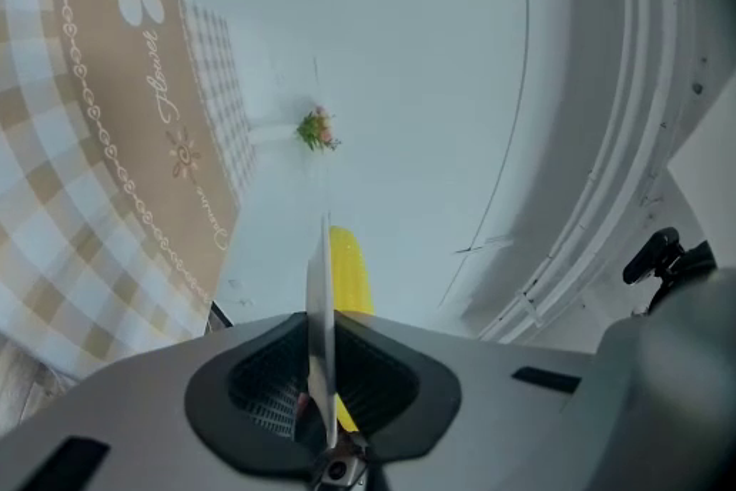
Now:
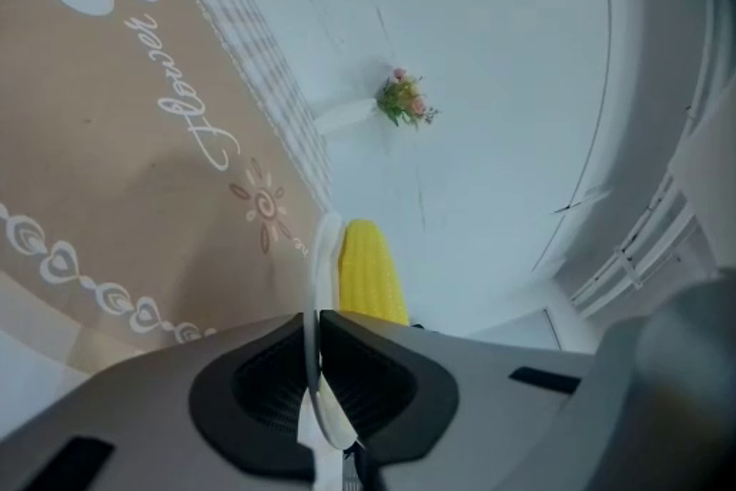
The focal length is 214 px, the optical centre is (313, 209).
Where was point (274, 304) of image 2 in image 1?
[169, 205]
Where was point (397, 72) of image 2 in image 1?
[318, 108]
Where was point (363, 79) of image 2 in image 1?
[293, 110]
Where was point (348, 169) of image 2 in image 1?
[270, 179]
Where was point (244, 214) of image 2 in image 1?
[168, 150]
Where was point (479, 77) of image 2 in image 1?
[386, 125]
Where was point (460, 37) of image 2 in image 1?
[374, 91]
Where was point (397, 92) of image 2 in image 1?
[314, 122]
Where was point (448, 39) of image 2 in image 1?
[365, 91]
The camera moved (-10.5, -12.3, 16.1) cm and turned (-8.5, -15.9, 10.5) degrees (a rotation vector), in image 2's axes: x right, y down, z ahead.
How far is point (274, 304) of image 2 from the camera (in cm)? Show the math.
Same point in image 1: (169, 205)
Lens distortion: too large to triangulate
Depth ≈ 21.2 cm
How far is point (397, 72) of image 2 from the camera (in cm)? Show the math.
Same point in image 1: (318, 108)
Lens distortion: too large to triangulate
Depth ≈ 57.2 cm
